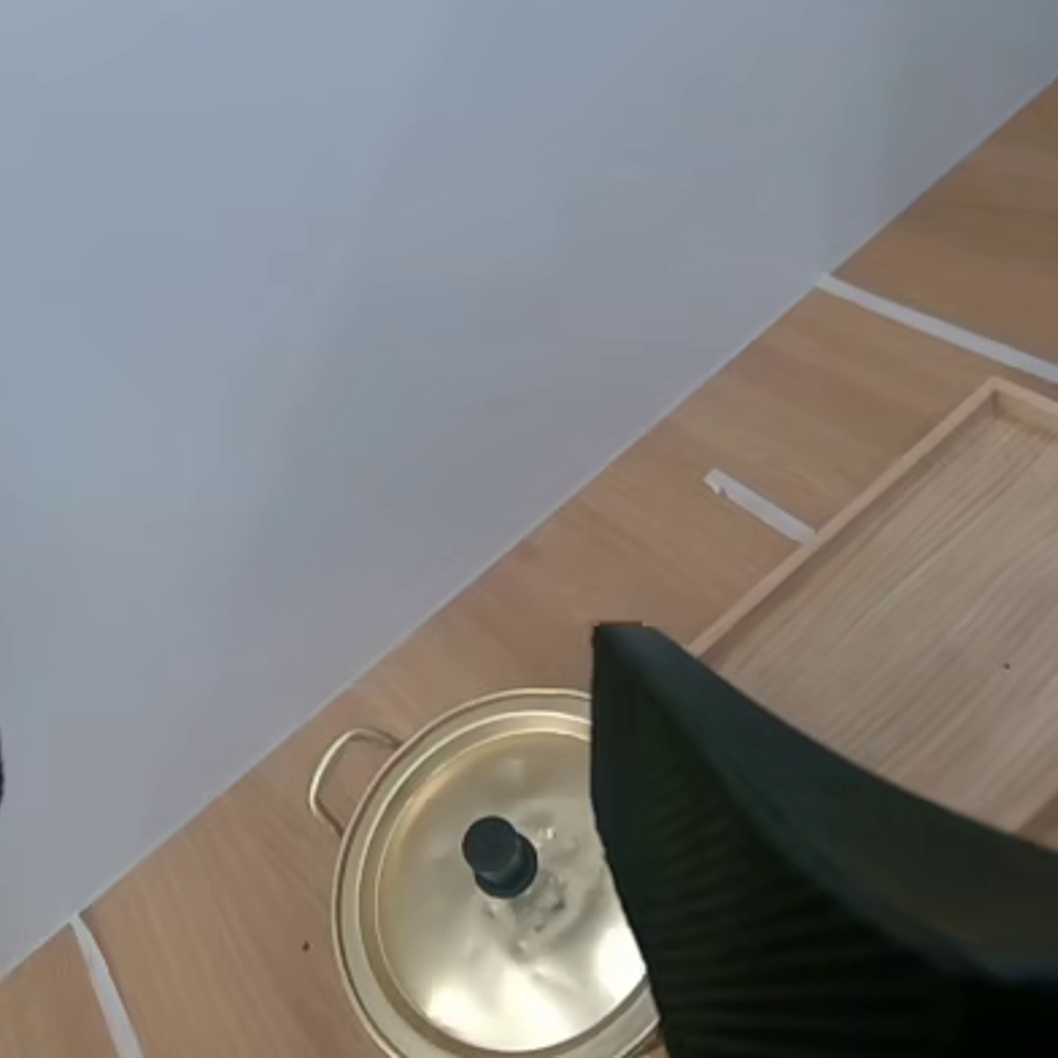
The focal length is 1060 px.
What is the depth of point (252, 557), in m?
0.564
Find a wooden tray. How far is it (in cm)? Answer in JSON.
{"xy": [986, 627], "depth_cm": 49.6}
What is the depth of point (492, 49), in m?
0.504
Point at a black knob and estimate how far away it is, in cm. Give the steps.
Location: (500, 856)
Endpoints: (468, 829), (526, 886)
Size in the image = sqrt((526 - 468)**2 + (886 - 829)**2) = 81 px
True size ~ 3.3 cm
Distance = focal length * true size / size in the image = 1060 * 3.3 / 81 = 43.2 cm
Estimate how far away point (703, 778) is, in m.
0.080
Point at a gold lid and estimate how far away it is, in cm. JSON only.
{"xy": [452, 970], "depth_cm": 42.8}
